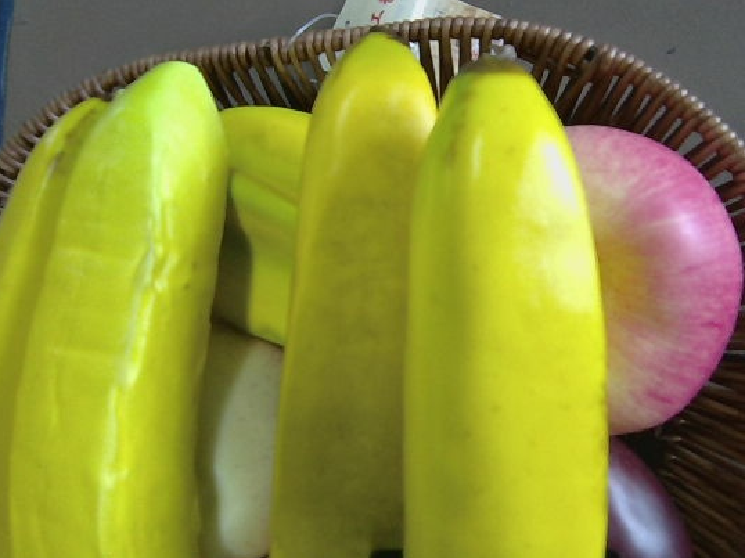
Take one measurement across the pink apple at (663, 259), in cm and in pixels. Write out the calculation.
Actual size ≈ 6.6 cm
Edges: (645, 138), (685, 404)
Size in the image = sqrt((685 - 645)^2 + (404 - 138)^2) = 269 px
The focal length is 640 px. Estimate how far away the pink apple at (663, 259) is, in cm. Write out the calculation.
Distance = focal length * actual size / size in the image = 640 * 6.6 / 269 = 15.7 cm
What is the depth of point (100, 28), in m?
0.281
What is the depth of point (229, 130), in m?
0.199
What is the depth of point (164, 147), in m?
0.156
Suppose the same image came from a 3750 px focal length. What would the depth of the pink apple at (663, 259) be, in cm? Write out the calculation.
Distance = focal length * actual size / size in the image = 3750 * 6.6 / 269 = 92.0 cm
